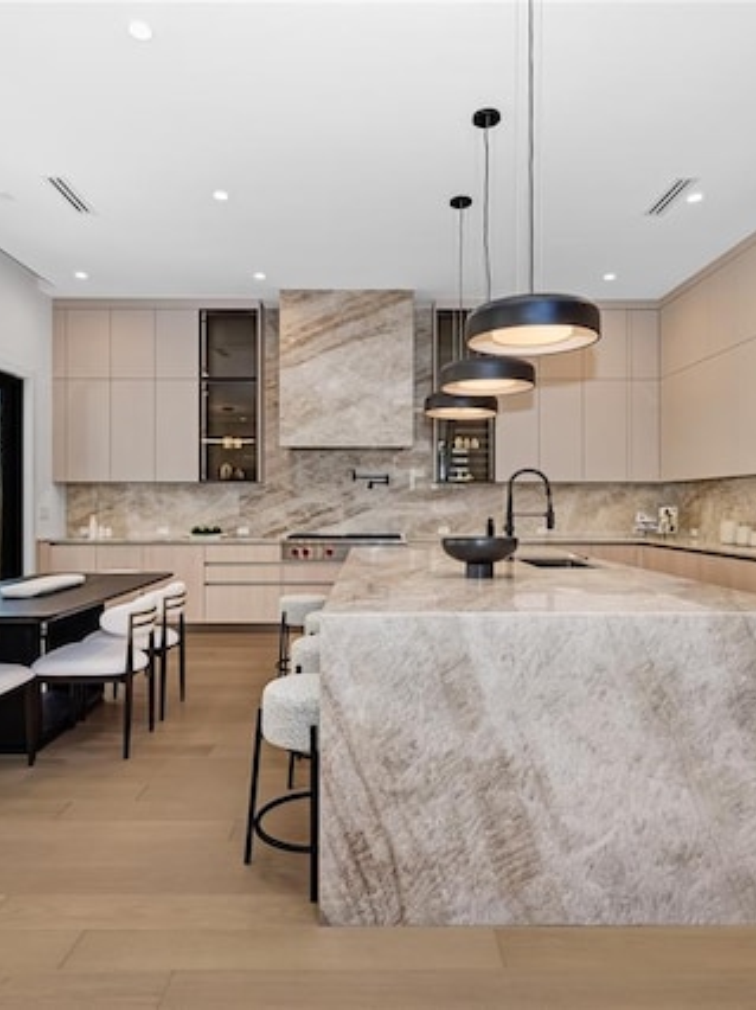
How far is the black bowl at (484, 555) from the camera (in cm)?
271.5
